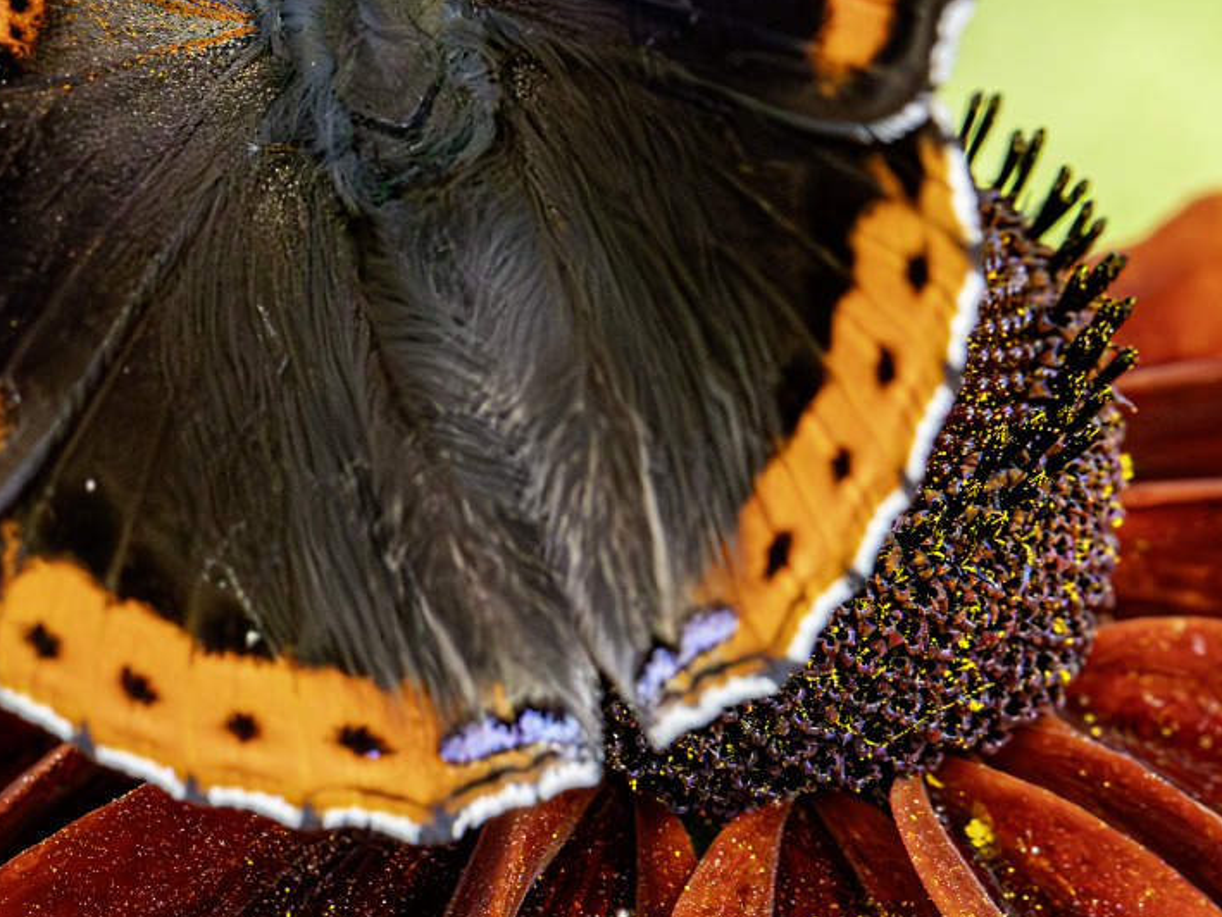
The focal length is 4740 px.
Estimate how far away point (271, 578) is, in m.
0.152
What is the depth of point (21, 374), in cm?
15.5
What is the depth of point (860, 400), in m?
0.149
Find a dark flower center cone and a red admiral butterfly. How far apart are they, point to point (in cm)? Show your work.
Dark flower center cone: pixel (955, 547), depth: about 15.9 cm
Red admiral butterfly: pixel (366, 190), depth: about 16.1 cm
Gap across the image: about 2.3 cm
Depth gap = 16.1 - 15.9 = 0.2 cm
Distance = sqrt(gap across the image^2 + depth gap^2) = sqrt(2.3^2 + 0.2^2) = 2.3 cm
